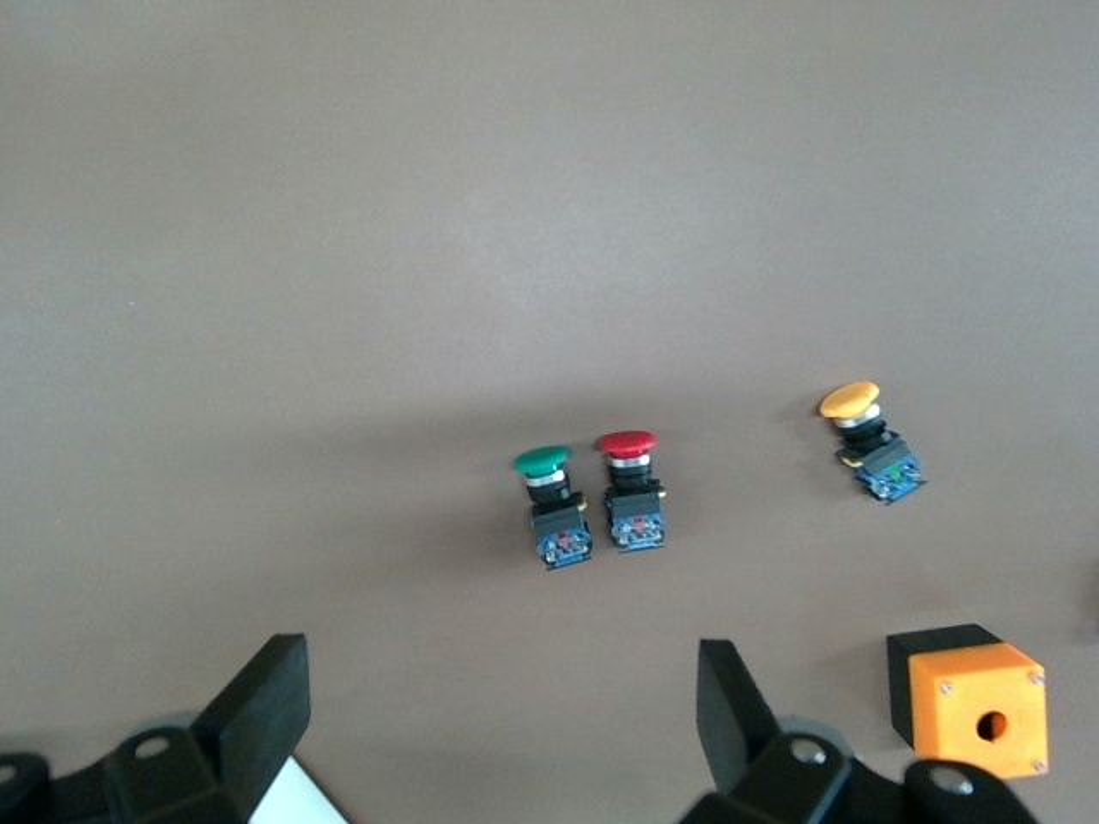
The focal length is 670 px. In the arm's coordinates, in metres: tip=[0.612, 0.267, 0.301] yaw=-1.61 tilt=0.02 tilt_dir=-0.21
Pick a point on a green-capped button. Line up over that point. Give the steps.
Green-capped button: pixel (540, 462)
Going straight down, the gripper lands at: (532, 464)
Offset right in the image: about 0.005 m
Offset up in the image: about 0.001 m
Image right, in the arm's axes = (cos(yaw), sin(yaw)) = (cos(-1.61), sin(-1.61)) = (-0.039, -0.999)
Image up, in the arm's axes = (-sin(yaw), cos(yaw)) = (0.999, -0.039)
Move = offset right * image right + offset up * image up = 0.005 * (-0.039, -0.999) + 0.001 * (0.999, -0.039) = (0.001, -0.005) m
Goal = tip + move = (0.612, 0.267) + (0.001, -0.005) = (0.613, 0.262) m
Length of the move = sqrt(0.001^2 + (-0.005)^2) = 0.005 m
Lined up before the move (within 0.02 m)? 0.005 < 0.02, so yes
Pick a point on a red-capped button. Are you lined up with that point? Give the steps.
Red-capped button: pixel (620, 445)
Going straight down, the gripper lands at: (532, 464)
Offset right in the image: about 0.060 m
Offset up in the image: about 0.011 m
Image right, in the arm's axes = (cos(yaw), sin(yaw)) = (cos(-1.61), sin(-1.61)) = (-0.039, -0.999)
Image up, in the arm's axes = (-sin(yaw), cos(yaw)) = (0.999, -0.039)
Move = offset right * image right + offset up * image up = 0.060 * (-0.039, -0.999) + 0.011 * (0.999, -0.039) = (0.009, -0.060) m
Goal = tip + move = (0.612, 0.267) + (0.009, -0.060) = (0.621, 0.207) m
Length of the move = sqrt(0.009^2 + (-0.060)^2) = 0.061 m
Lined up (within 0.02 m)? 0.061 >= 0.02, so no
